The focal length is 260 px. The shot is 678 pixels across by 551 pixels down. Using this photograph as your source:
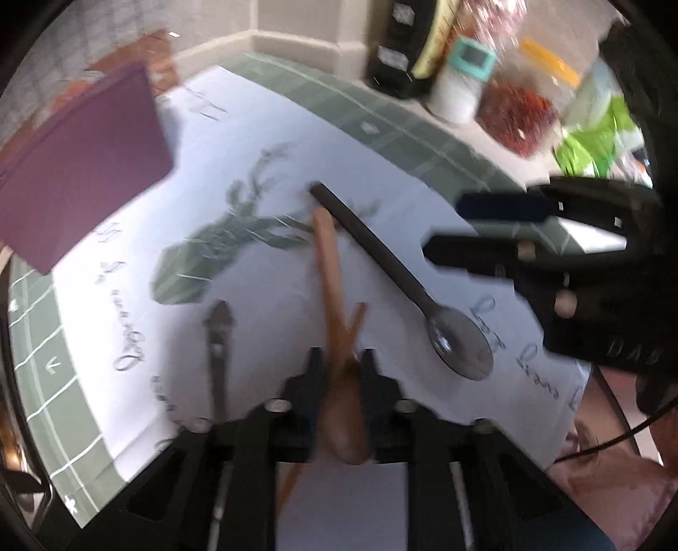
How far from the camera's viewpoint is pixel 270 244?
15.8cm

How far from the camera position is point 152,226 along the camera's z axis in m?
0.155

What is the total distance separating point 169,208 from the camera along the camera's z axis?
0.532 ft

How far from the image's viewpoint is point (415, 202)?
18.5cm

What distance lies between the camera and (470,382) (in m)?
0.135

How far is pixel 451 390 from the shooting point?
13.2 cm

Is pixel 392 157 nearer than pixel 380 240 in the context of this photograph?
No

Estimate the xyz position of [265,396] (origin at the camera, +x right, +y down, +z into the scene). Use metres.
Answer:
(-0.038, 0.057, 0.121)

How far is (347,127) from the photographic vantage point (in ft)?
0.712

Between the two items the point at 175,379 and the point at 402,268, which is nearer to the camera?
the point at 175,379

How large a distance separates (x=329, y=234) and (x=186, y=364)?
11.5 cm

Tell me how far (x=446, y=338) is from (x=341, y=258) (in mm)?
80

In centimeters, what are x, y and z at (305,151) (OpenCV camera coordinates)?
(-2.9, -11.3, 19.7)

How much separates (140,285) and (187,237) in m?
0.047

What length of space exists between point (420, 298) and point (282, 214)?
0.105m

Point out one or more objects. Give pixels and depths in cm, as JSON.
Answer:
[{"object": "wooden spoon", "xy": [329, 276], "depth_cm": 14.7}, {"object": "black-handled metal spoon", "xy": [382, 254], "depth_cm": 15.9}, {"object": "dark metal utensil handle", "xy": [218, 339], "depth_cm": 13.0}, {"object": "thin wooden stick", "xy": [354, 324], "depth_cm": 14.1}]

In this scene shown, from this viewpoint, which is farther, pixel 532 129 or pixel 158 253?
pixel 532 129

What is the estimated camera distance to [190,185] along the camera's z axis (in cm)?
17.3
